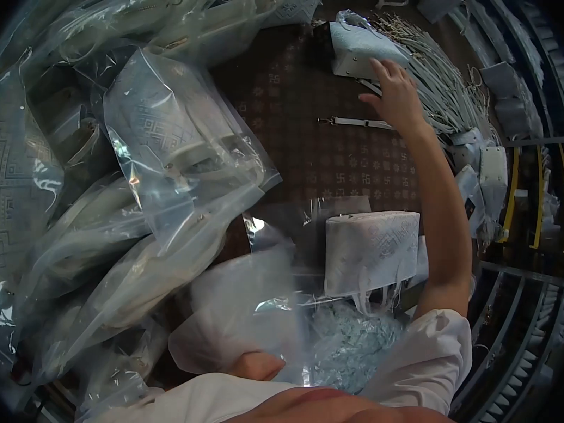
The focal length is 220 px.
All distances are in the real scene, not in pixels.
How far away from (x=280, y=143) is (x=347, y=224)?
18.9 cm

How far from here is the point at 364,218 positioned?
336 millimetres

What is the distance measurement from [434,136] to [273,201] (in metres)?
0.288

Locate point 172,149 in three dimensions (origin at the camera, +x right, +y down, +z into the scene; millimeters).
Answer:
(-98, -55, 171)

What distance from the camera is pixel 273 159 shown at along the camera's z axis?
1.268 ft

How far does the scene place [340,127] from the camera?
1.355ft

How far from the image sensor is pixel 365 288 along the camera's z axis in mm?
349

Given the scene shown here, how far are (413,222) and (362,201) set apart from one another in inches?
4.69

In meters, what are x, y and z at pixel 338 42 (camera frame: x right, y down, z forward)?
(0.117, -0.341, 0.328)

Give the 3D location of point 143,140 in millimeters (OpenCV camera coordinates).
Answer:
(-126, -66, 160)

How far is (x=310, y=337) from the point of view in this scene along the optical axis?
1.264 ft

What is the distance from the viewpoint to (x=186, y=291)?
1.100ft

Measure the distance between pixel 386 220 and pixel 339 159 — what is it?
158mm

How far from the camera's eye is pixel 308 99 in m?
0.397

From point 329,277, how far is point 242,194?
0.805 feet

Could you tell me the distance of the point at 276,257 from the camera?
1.129ft

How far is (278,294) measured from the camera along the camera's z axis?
34.9cm
